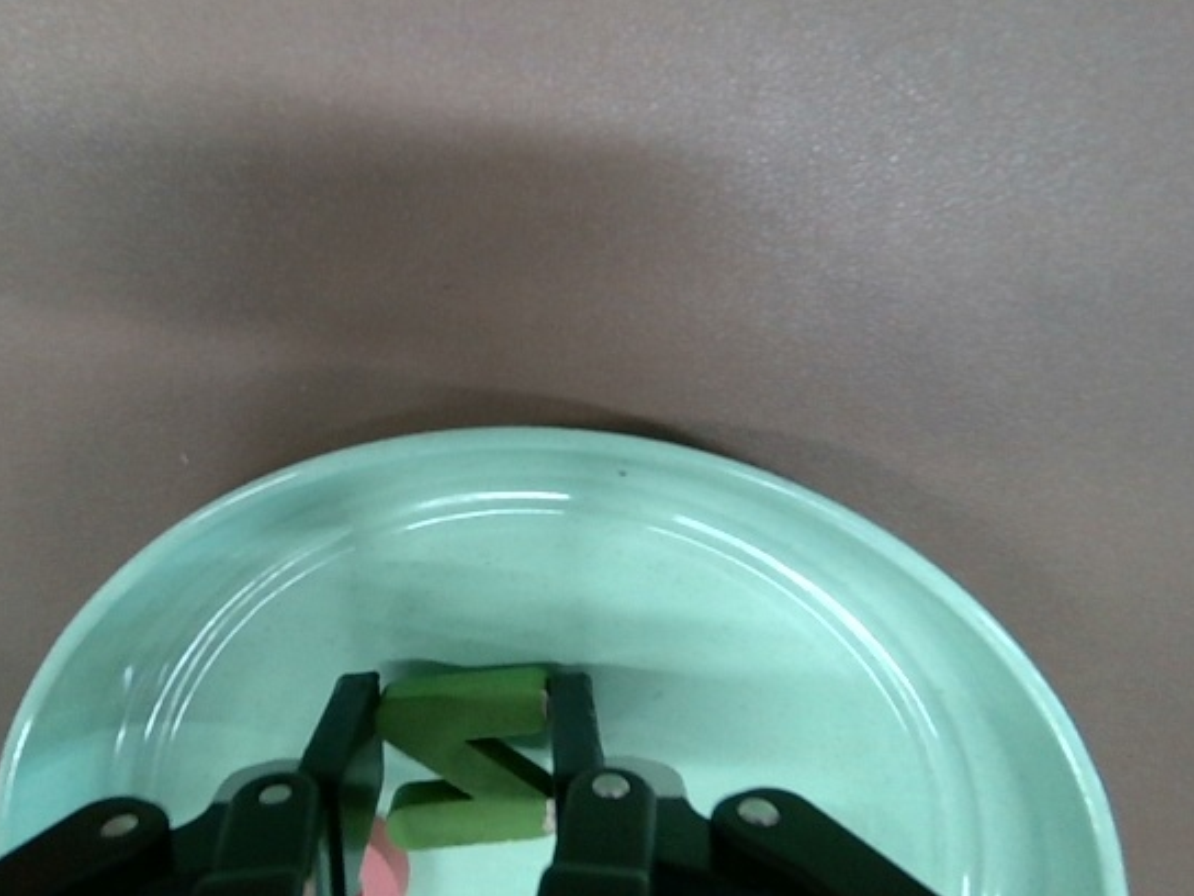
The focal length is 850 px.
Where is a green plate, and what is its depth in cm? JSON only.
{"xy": [764, 642], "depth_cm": 15.2}
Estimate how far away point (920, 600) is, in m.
0.132
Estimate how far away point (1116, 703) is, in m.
0.155
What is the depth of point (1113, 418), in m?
0.142
